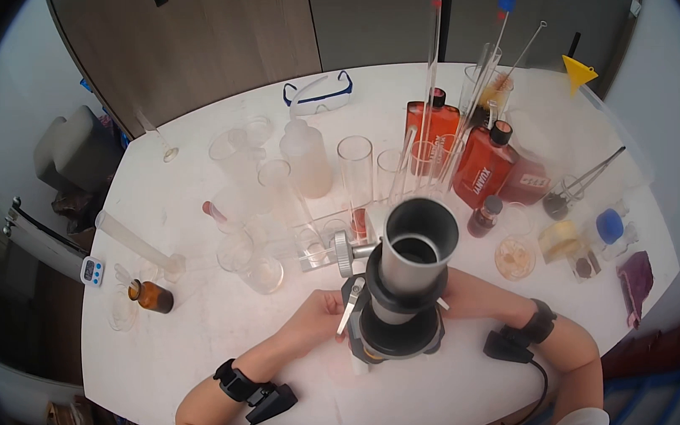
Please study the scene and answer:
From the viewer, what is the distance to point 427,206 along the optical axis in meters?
0.36

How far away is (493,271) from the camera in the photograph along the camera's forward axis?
316 millimetres

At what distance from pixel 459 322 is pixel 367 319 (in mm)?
159

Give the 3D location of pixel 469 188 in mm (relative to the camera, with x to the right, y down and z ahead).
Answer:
(193, -38, 350)

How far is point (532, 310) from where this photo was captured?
20.8 centimetres

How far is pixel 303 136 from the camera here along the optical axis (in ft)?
1.09

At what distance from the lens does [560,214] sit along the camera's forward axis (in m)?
0.33

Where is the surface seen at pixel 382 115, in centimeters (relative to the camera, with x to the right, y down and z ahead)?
(8.9, -21.0, 52.6)

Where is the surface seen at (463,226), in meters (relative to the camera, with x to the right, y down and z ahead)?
(0.186, 0.020, 0.360)

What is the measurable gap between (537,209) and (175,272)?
630 millimetres

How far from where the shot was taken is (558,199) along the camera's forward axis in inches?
13.39

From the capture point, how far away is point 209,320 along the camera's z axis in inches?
12.71

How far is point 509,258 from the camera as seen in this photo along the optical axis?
0.32m

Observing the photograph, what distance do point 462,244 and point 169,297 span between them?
0.47m

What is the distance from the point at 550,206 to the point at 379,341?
396 millimetres

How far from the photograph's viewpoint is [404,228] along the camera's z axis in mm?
355

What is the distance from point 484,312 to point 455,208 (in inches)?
7.51
